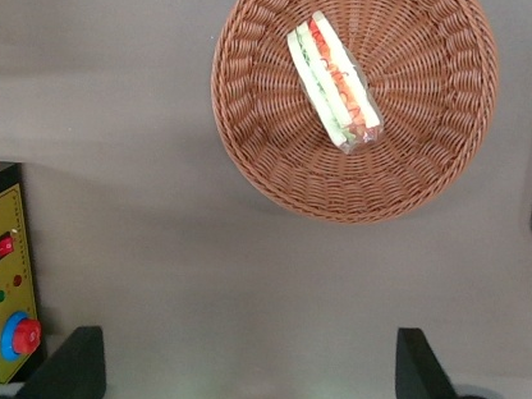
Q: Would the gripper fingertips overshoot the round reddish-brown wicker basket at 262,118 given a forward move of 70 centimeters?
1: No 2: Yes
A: 2
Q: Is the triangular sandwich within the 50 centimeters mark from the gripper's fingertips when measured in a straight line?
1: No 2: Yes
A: 2
